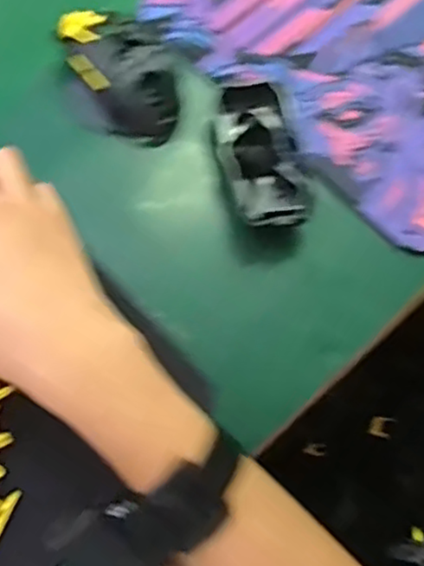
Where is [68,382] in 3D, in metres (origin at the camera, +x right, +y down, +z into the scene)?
(-0.068, 0.047, 0.325)

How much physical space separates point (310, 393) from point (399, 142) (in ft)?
0.666

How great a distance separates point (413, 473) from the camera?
0.842m

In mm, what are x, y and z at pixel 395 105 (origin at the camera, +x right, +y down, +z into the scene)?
(137, -134, 533)

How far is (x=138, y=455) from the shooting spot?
0.324m

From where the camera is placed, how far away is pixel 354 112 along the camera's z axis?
0.525 m

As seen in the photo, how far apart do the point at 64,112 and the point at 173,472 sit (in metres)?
0.299

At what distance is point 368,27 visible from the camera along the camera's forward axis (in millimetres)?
560

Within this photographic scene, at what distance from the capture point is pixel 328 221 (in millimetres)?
495

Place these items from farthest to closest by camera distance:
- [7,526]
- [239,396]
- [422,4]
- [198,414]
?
[422,4] → [239,396] → [7,526] → [198,414]

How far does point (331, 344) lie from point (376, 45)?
0.248m

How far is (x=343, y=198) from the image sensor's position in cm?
49.9

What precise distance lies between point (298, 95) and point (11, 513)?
350 millimetres

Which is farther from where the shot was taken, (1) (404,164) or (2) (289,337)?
(1) (404,164)

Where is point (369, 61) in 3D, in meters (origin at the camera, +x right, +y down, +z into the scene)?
(0.122, -0.171, 0.549)

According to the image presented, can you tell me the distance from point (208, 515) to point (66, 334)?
0.107 metres

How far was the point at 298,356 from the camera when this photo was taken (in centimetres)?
45.9

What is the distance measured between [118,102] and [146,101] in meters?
0.020

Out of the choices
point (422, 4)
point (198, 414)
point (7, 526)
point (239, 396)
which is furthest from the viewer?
point (422, 4)

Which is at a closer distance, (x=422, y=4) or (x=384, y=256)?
(x=384, y=256)

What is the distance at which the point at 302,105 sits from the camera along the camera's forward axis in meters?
0.519

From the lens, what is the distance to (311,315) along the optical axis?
0.473 m

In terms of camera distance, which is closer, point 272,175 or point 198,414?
point 198,414
